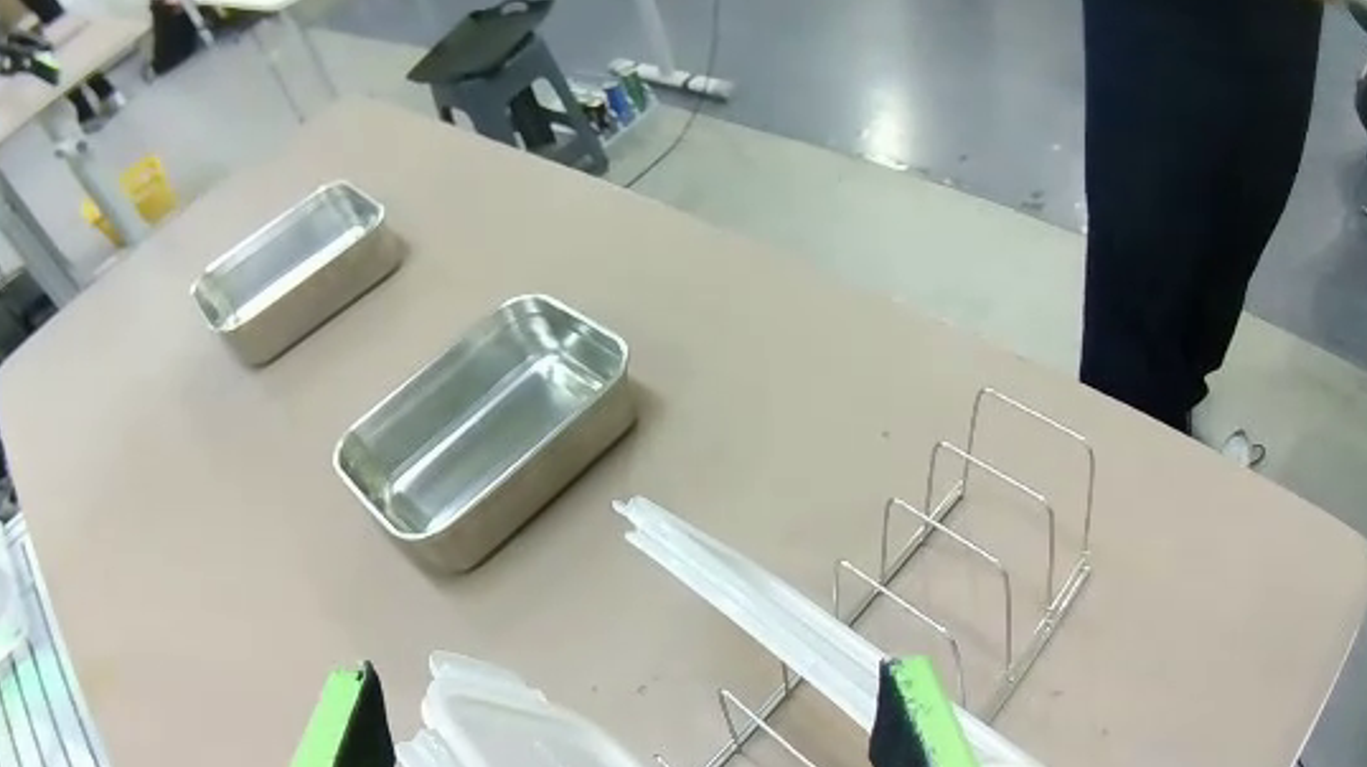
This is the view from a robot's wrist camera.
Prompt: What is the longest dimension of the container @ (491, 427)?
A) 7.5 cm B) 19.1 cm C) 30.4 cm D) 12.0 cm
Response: B

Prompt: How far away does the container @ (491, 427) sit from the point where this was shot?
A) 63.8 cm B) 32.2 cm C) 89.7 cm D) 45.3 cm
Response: A

